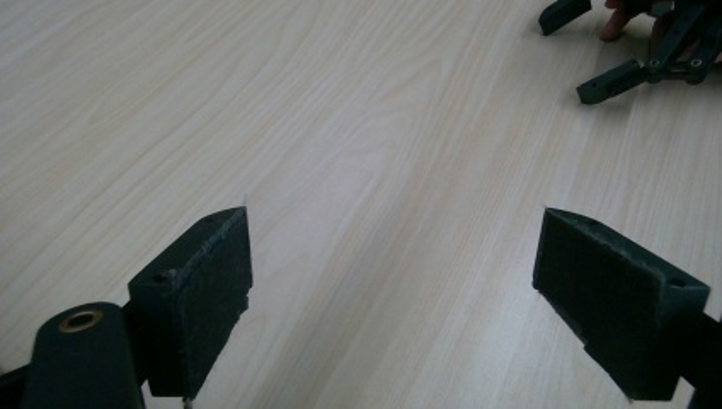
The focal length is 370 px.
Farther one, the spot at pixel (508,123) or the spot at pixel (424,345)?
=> The spot at pixel (508,123).
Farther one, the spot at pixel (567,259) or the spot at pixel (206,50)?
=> The spot at pixel (206,50).
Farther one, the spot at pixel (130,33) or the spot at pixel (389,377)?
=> The spot at pixel (130,33).
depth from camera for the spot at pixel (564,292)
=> ~85 mm.
